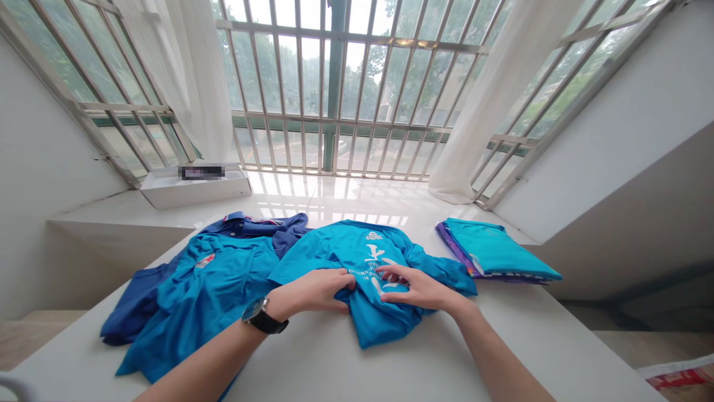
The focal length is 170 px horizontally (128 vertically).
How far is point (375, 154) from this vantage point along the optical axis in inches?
43.15

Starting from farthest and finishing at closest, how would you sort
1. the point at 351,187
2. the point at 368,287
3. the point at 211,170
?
1. the point at 351,187
2. the point at 211,170
3. the point at 368,287

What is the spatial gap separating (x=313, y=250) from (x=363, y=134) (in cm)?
88.9

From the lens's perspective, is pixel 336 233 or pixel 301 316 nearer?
pixel 301 316

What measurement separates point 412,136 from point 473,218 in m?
0.69

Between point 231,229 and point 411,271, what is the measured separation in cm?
47.8

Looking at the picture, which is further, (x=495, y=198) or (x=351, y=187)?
(x=351, y=187)

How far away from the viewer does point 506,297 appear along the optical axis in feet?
1.30

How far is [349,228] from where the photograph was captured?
0.56 meters

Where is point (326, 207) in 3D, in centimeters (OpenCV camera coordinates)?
(-26.4, 6.9, 144.8)

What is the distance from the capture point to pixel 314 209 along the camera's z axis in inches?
57.39

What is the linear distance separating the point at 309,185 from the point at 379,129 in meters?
0.65

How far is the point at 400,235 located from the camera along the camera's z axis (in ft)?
1.73

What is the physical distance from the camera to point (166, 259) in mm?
386

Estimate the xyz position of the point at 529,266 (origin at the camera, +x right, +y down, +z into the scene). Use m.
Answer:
(0.373, 0.188, 0.404)

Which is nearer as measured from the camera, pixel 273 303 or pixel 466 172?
pixel 273 303

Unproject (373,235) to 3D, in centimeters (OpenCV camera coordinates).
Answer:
(4.8, 13.9, 54.5)

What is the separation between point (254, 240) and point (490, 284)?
23.00 inches

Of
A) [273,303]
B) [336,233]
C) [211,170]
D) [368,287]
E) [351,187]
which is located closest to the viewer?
[273,303]

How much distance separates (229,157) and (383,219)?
49.51 inches

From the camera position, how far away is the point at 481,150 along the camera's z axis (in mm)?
923

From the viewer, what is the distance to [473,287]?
0.39 meters

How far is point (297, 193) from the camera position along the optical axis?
130.9 centimetres
